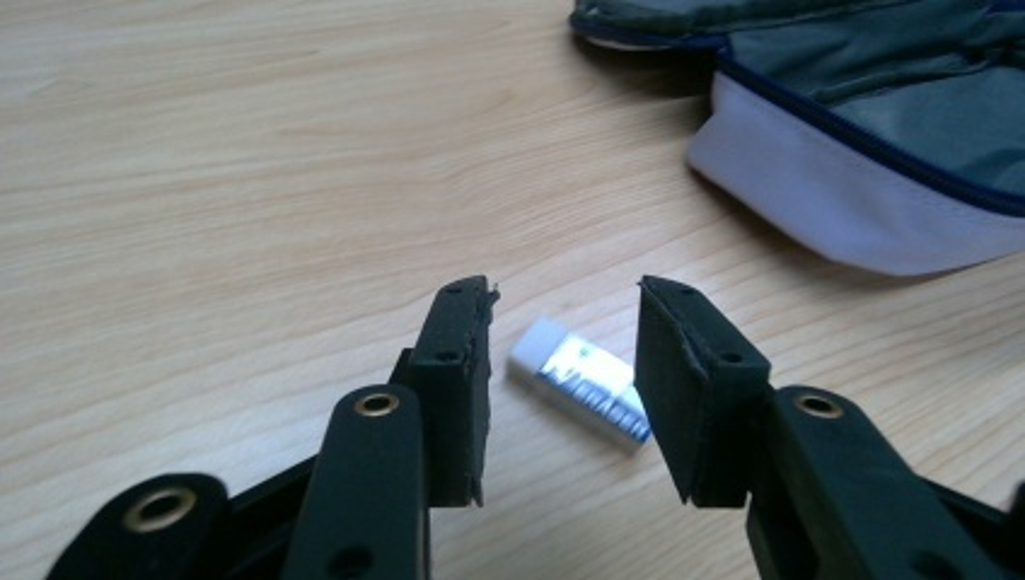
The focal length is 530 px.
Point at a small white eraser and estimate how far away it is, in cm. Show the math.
Pixel: (576, 378)
Opposite edges: (569, 412), (607, 350)
Size in pixels = sqrt((607 - 569)^2 + (412 - 350)^2) = 73 px
Real size: about 2.0 cm
Depth = focal length * real size / size in pixels = 530 * 2.0 / 73 = 14.5 cm
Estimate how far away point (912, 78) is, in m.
0.249
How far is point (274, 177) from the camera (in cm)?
19.2
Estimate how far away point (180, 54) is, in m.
0.236
